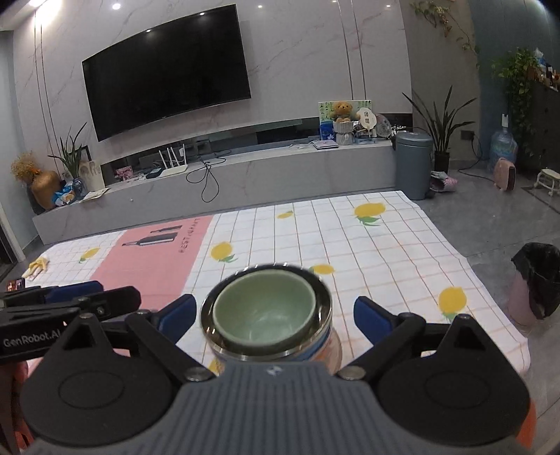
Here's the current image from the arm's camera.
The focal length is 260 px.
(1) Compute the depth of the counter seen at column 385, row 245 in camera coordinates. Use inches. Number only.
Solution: 18.7
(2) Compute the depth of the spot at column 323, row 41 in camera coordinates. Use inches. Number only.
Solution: 54.1
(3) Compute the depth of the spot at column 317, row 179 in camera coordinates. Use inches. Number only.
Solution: 64.0
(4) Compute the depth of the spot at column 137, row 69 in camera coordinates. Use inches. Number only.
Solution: 52.0
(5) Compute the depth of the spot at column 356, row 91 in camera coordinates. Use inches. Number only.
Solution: 61.5
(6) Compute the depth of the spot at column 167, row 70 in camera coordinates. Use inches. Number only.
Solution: 53.3
